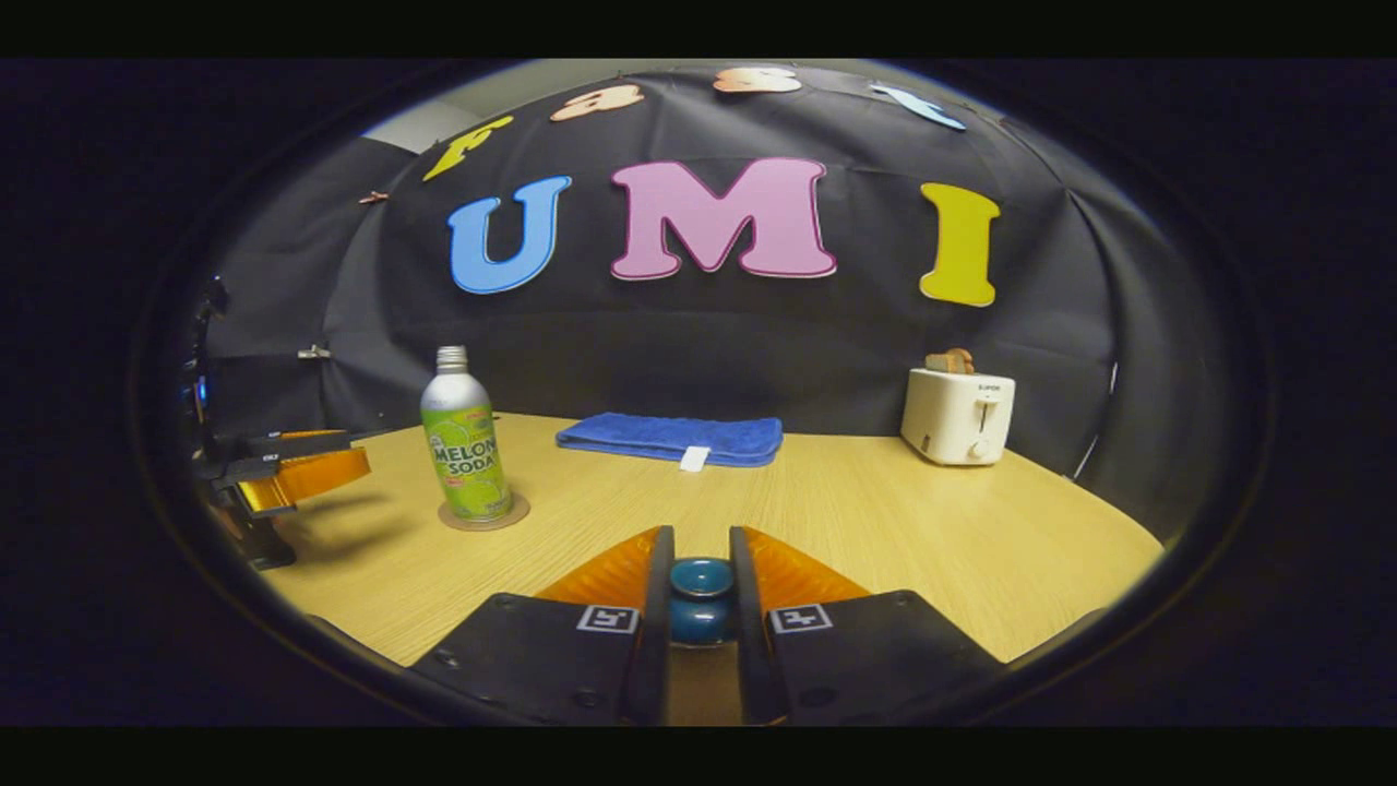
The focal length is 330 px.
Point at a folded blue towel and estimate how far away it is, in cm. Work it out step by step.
Location: (669, 437)
Edge pixels: (555, 439), (779, 446)
Apparent size = √((779 - 555)² + (446 - 439)²) = 224 px
Real size ≈ 34.4 cm
Depth = focal length · real size / apparent size = 330 · 34.4 / 224 = 50.7 cm
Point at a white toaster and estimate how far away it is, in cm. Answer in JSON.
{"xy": [958, 414], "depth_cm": 33.8}
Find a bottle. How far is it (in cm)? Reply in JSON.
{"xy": [467, 447], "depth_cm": 21.9}
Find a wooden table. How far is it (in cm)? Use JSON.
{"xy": [873, 534], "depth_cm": 24.8}
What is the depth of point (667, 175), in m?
0.394
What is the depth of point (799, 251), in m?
0.443
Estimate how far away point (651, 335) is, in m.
0.552
